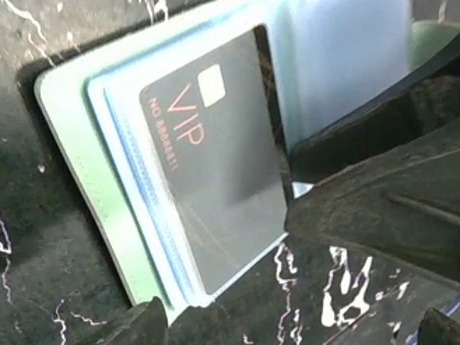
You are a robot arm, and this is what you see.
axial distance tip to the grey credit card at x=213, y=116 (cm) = 6.4
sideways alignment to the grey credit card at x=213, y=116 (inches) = left 1.0
